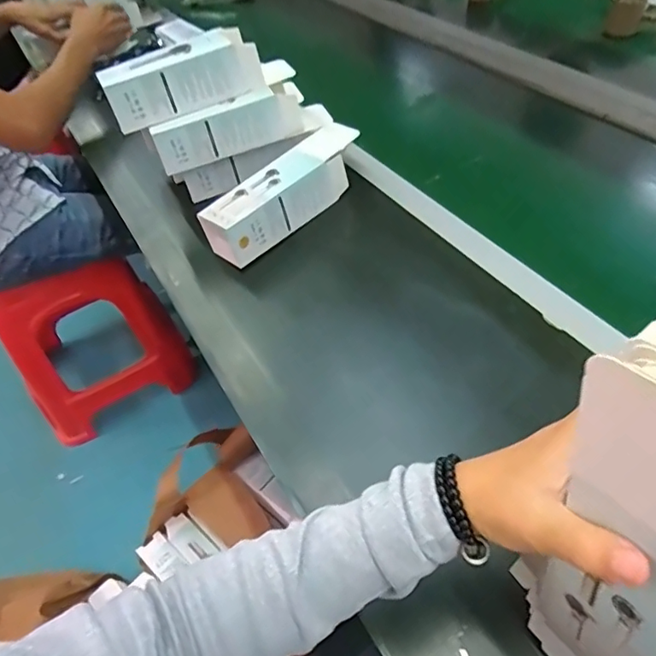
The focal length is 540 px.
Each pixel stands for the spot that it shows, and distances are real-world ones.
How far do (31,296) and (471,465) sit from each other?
44.15 inches

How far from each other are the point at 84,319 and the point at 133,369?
0.306 metres

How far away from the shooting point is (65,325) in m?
1.553

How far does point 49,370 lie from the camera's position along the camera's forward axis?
4.088 ft

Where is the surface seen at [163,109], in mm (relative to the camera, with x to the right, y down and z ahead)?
(-197, -262, 643)

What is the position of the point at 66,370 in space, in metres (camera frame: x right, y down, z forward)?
(-0.799, 0.129, 1.636)

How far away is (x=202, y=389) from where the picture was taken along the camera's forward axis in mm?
1454

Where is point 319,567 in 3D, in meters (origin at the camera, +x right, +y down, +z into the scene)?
(-0.005, 0.134, 0.300)

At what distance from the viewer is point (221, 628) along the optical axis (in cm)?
30.0

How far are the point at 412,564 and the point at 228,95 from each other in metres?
0.599

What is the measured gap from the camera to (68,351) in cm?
160.9

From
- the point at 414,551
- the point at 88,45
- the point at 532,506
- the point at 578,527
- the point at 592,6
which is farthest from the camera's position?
the point at 592,6

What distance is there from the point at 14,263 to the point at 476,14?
3.552 ft

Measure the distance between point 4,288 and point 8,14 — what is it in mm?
559

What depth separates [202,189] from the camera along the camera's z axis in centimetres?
74.1

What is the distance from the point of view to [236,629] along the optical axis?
0.986 ft

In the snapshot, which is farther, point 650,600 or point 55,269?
point 55,269

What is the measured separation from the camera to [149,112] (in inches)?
25.19

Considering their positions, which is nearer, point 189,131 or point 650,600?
point 650,600

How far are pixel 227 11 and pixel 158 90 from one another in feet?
3.090

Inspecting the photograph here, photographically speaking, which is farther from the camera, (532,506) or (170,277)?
(170,277)

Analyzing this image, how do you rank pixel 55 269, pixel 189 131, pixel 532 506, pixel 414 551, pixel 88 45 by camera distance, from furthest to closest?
pixel 55 269 → pixel 88 45 → pixel 189 131 → pixel 414 551 → pixel 532 506

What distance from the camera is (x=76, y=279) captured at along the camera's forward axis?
1167mm
